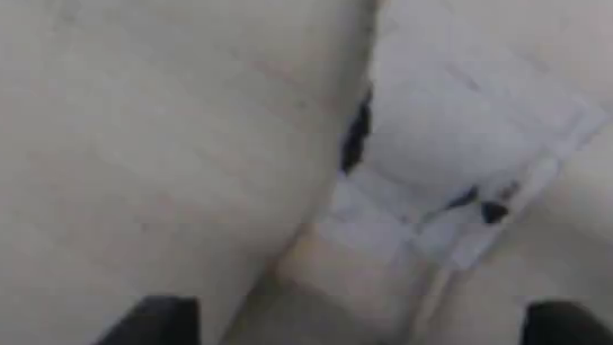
Give the depth of the point at <603, 160> relative to the camera. Report lengths in inches.
Answer:
approximately 5.4 inches
How far is the point at <114, 50> located from the point at <603, 160>? Report lengths in inches.
Answer:
approximately 2.8 inches
What's the camera's distance to the point at <161, 193>? Report lengths in inches.
Answer:
approximately 5.9 inches
I'd like the distance from the camera to the point at <114, 50>. Report lengths in inches.
Answer:
approximately 5.8 inches
How much distance separates the camera from the point at <90, 98>? Report lengths in inches.
Answer:
approximately 5.9 inches
Camera distance of the point at <34, 45>? Report lengths in inches.
Answer:
approximately 5.9 inches
Find out if the point at <50, 143> is farther than 3.9 inches from the camera
Answer yes or no.
Answer:
yes
